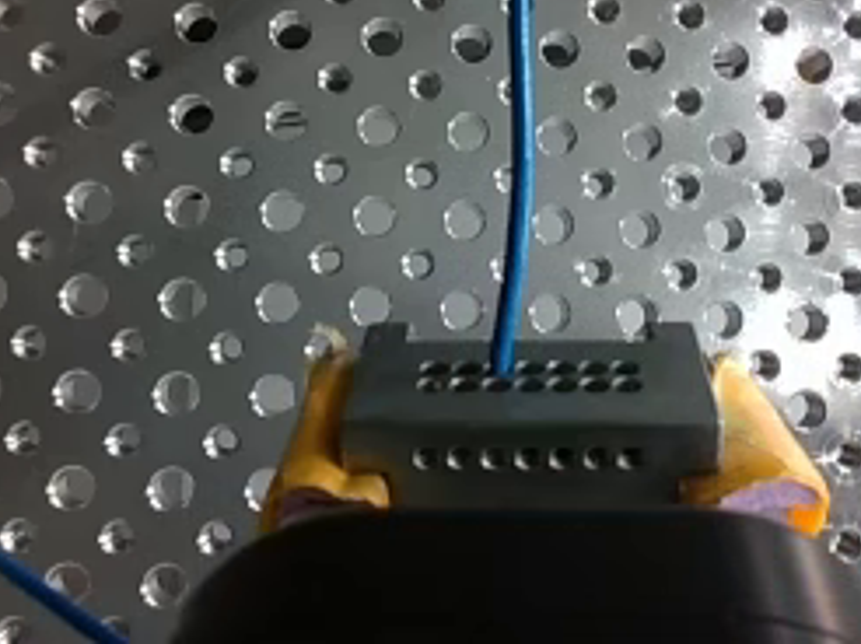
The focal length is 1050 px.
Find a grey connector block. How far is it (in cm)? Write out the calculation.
Position in the image: (582, 435)
Edge pixels: (344, 419), (715, 415)
Span in pixels = √((715 − 344)² + (419 − 415)²) = 371 px
Physical span ≈ 4.1 cm
Distance from the camera = focal length × physical span ÷ span in pixels = 1050 × 4.1 ÷ 371 = 11.6 cm
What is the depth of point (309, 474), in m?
0.115
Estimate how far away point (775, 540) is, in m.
0.081
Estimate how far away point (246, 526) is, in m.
0.226
